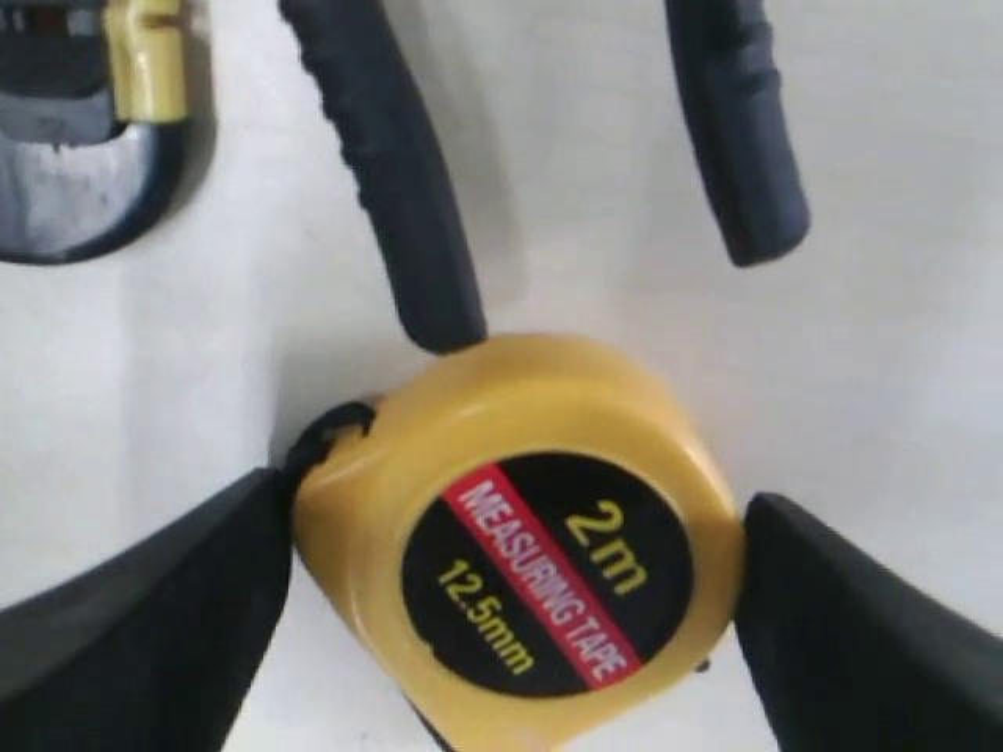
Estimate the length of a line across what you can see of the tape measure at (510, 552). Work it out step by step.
Real size ≈ 5.5 cm
Edge pixels: (368, 649), (691, 430)
Size in pixels = √((691 − 368)² + (649 − 430)²) = 390 px
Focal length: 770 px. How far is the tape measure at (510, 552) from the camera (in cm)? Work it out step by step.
Depth = focal length × real size / size in pixels = 770 × 5.5 / 390 = 10.9 cm
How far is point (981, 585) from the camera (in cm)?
13.3
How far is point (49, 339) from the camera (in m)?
0.12
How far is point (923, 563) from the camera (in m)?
0.13
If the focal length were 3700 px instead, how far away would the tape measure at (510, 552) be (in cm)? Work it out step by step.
Depth = focal length × real size / size in pixels = 3700 × 5.5 / 390 = 52.2 cm
